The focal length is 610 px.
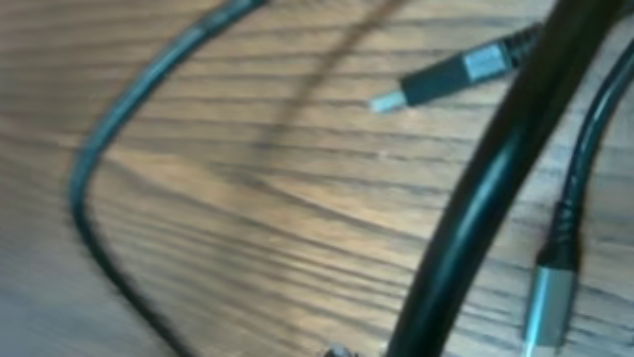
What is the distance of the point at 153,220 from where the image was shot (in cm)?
22.6

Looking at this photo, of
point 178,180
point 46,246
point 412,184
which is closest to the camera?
point 412,184

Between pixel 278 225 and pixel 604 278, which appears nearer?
pixel 604 278

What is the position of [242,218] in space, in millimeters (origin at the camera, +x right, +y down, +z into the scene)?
(-23, 13, 204)

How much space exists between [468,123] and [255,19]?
0.075 meters

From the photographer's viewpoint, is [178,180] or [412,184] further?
[178,180]

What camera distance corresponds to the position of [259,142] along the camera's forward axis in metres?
0.196

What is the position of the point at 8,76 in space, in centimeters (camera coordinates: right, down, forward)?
(-12.3, -4.1, 26.0)

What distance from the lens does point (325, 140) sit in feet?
0.598

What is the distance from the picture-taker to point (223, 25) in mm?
196

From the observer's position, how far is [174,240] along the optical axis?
0.223 m

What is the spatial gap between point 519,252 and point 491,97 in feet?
0.134

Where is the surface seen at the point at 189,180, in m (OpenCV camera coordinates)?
(-0.042, 0.000, 0.214)

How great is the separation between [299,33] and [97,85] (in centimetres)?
9.0

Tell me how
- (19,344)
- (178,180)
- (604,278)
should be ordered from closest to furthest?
(604,278)
(178,180)
(19,344)

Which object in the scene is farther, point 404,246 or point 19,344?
point 19,344

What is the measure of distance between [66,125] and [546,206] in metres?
0.182

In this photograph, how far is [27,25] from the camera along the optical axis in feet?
0.817

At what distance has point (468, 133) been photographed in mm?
158

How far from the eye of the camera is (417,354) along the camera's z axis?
6.1 centimetres

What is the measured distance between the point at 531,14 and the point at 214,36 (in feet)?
0.333

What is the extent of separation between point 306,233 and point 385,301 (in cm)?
3.2

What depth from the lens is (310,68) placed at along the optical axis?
18.2cm
